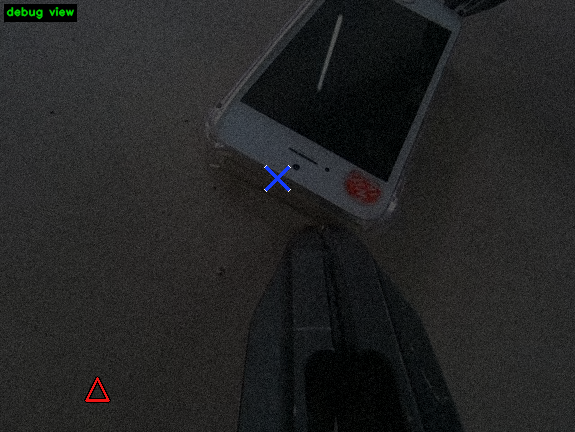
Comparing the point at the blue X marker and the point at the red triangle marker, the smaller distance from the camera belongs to the point at the red triangle marker.
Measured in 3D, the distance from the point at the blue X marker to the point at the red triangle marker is 0.066 metres.
